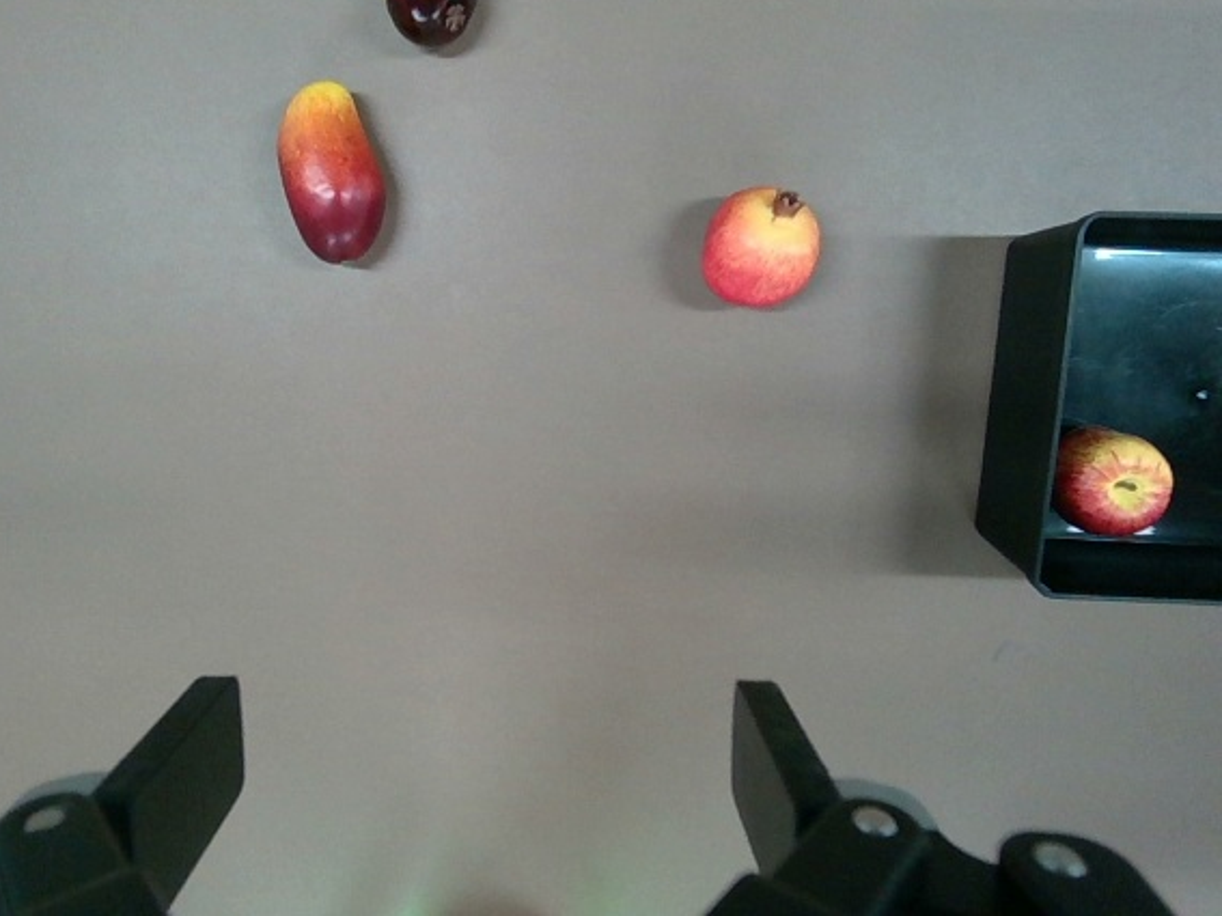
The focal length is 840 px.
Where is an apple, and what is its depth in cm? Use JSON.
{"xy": [1111, 481], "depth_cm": 55.1}
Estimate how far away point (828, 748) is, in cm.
66.1
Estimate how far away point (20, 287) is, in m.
0.632
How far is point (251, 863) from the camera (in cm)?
70.2
